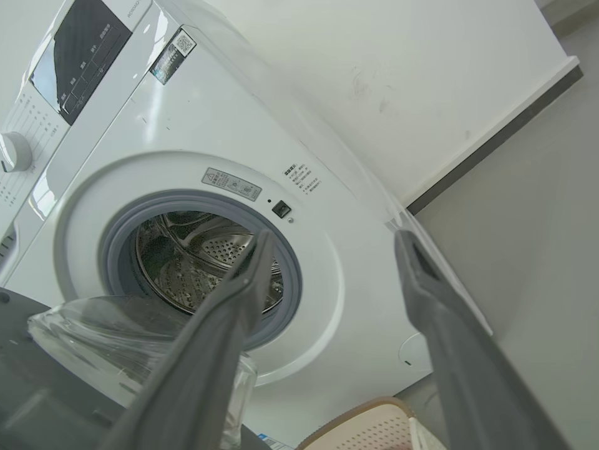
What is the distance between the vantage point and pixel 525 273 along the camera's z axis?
0.611 metres

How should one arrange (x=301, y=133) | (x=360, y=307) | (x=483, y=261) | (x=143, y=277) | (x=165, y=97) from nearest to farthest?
(x=165, y=97)
(x=301, y=133)
(x=360, y=307)
(x=143, y=277)
(x=483, y=261)

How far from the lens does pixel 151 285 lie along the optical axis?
2.108 ft

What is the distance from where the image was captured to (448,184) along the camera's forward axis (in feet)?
3.327

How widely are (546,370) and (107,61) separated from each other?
79.0 cm

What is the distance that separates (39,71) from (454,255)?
897mm

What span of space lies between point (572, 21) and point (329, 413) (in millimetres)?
1590

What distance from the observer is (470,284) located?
70.5 cm

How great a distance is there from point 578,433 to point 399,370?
0.293 metres

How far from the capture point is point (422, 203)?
105.1 cm

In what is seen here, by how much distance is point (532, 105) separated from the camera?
872 mm

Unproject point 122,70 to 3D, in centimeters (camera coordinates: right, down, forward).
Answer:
(-21.9, -19.1, 39.6)

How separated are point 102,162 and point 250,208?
0.209 metres

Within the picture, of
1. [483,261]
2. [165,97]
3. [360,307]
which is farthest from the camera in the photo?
[483,261]

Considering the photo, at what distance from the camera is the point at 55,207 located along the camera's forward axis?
0.485m

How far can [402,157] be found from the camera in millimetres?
991

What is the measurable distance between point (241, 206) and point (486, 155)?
0.872 metres

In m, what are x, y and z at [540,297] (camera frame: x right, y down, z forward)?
(0.466, 0.142, 0.552)

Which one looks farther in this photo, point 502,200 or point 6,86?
point 502,200

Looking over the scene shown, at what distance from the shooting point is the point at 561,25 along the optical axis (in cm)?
105.9

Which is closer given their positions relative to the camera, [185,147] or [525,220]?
[185,147]

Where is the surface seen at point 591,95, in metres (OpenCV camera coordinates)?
(0.817, -0.365, 0.766)

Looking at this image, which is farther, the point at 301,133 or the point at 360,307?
the point at 360,307
